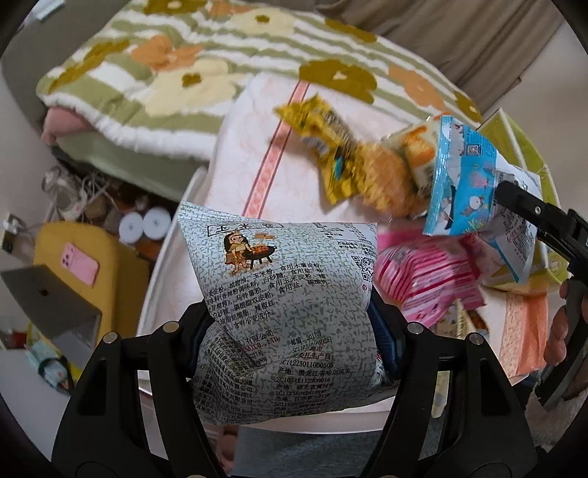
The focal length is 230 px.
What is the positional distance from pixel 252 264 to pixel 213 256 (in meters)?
0.015

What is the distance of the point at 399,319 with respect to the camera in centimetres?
7.6

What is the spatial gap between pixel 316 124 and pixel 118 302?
1.987 ft

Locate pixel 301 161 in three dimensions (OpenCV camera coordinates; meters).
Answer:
(0.009, -0.072, 0.247)

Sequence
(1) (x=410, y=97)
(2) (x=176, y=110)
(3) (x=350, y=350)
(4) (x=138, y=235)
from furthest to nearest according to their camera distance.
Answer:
(4) (x=138, y=235), (1) (x=410, y=97), (2) (x=176, y=110), (3) (x=350, y=350)

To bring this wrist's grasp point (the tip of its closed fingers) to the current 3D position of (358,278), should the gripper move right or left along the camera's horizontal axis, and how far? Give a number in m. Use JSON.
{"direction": "right", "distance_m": 0.025}

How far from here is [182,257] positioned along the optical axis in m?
0.176

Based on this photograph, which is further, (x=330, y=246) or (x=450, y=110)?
(x=450, y=110)

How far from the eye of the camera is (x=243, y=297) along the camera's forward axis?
0.239 ft

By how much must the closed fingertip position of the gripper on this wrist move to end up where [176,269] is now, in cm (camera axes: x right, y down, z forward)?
(-9.8, 0.2, 4.0)

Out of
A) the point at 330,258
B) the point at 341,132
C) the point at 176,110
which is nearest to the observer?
the point at 330,258

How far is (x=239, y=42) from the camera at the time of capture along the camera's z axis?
58.8 centimetres

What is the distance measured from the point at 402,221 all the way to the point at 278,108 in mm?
184

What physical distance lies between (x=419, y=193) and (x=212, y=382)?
256mm

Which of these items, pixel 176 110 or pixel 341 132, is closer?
pixel 341 132

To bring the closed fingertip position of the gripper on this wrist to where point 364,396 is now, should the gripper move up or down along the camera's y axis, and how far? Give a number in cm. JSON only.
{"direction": "down", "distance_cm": 3.2}

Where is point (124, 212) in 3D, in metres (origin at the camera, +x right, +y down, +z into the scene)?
(-0.746, -0.060, 0.796)

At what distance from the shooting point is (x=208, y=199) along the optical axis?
0.689 ft

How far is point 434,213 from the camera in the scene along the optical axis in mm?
162

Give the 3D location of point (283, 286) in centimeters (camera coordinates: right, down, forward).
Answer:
(-0.3, 2.0, 7.4)

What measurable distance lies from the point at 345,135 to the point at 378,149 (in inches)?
1.71

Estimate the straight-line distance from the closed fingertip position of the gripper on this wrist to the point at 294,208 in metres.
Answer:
0.110

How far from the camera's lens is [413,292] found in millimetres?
161

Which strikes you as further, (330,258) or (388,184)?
(388,184)

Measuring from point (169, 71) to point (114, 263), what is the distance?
55.2 cm

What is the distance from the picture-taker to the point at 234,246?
3.22 inches

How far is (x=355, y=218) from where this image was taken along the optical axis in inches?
9.39
